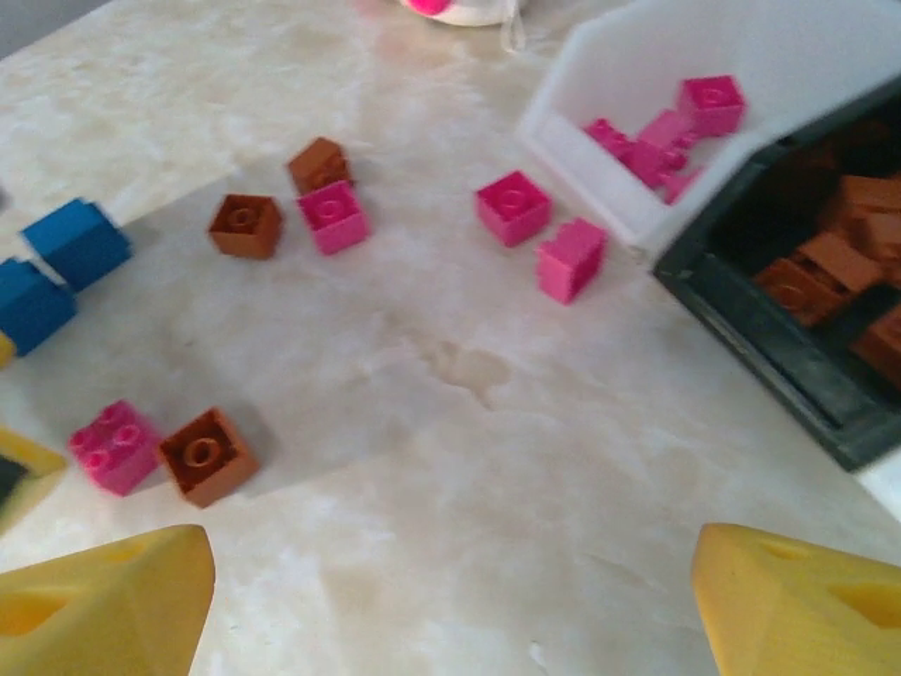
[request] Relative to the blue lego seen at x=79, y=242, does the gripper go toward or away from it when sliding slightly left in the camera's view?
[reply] toward
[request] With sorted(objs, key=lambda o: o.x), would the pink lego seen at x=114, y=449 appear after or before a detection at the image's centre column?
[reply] before
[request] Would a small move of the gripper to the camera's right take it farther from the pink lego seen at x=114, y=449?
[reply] yes
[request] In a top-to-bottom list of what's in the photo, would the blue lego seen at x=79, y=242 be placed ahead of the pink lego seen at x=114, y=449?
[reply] yes
